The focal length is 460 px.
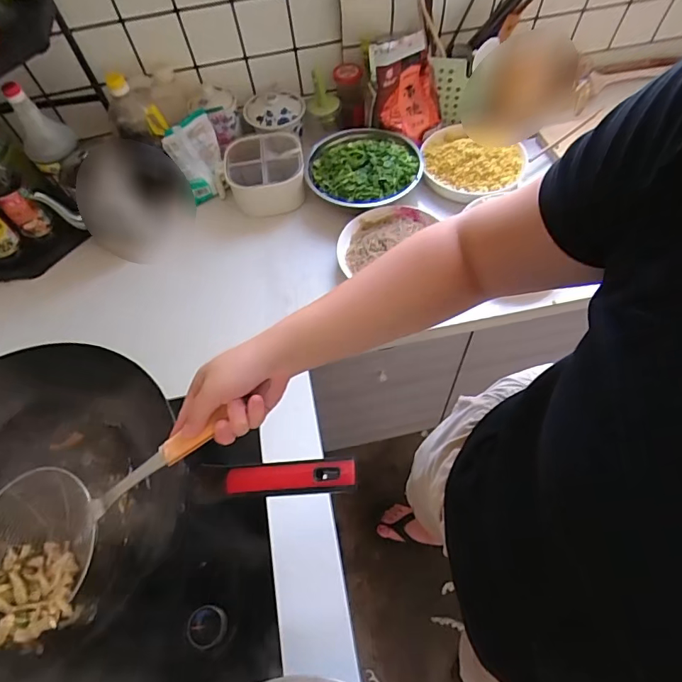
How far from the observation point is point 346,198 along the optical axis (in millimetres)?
818

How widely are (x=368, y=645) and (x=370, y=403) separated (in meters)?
0.62

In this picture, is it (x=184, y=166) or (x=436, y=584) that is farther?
(x=436, y=584)

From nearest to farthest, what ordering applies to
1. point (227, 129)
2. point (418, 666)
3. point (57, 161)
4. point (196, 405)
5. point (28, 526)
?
point (196, 405) → point (28, 526) → point (57, 161) → point (227, 129) → point (418, 666)

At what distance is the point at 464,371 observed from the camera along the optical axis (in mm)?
955

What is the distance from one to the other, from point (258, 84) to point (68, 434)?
2.378 feet

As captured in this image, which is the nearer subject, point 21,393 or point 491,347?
point 21,393

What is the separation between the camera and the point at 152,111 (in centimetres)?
81.0

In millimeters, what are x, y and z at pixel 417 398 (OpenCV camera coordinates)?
(174, 130, 1058)

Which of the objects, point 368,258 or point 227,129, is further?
point 227,129

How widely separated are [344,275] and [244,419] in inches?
16.47

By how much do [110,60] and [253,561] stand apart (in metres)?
0.86

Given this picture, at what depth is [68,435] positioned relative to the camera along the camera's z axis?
594mm

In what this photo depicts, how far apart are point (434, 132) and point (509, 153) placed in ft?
0.48

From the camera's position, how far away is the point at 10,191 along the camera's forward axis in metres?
0.74

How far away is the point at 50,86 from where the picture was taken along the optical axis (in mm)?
818

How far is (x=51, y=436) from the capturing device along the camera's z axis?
59.3cm

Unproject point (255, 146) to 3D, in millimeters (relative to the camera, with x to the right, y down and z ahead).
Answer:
(-165, -376, 897)

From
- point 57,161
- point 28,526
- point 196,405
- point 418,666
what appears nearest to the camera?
point 196,405

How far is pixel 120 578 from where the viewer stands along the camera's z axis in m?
0.55

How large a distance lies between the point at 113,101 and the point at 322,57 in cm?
39.3

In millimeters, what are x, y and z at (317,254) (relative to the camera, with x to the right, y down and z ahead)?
(-39, -148, 793)

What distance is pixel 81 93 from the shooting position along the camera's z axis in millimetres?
824
